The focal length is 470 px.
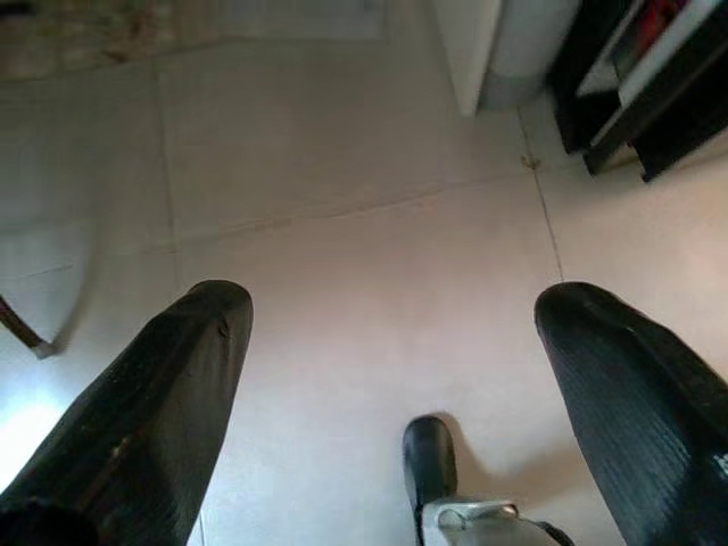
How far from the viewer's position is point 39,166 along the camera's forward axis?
2.588 feet

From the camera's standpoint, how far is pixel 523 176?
26.83 inches

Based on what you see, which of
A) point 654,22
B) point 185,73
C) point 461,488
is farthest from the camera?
point 185,73

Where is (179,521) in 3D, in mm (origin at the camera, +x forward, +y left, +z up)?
(69, 29, -38)

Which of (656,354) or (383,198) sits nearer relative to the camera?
(656,354)

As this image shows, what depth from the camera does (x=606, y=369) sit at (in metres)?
0.076

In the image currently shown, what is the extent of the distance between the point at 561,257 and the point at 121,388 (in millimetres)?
667

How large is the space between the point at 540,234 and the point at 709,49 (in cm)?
30.6

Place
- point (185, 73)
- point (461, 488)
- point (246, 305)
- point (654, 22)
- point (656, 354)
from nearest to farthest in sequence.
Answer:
point (656, 354) < point (246, 305) < point (654, 22) < point (461, 488) < point (185, 73)

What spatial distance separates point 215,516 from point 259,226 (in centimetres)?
41.1

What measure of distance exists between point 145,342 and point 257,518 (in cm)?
65.3

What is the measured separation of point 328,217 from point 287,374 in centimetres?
23.5

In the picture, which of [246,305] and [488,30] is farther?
[488,30]

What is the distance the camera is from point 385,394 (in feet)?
2.098

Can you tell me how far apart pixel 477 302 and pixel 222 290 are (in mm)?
589

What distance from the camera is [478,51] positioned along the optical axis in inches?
21.96

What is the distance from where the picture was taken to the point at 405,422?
63.2 cm

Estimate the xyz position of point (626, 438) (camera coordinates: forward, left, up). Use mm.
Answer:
(68, -38, -25)

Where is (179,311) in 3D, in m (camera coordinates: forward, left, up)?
(0.081, 0.034, -0.007)

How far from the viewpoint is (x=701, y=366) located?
0.066m

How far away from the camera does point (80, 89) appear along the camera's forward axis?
81.5cm

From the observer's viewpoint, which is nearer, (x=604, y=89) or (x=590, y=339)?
(x=590, y=339)

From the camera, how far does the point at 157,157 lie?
0.742 m
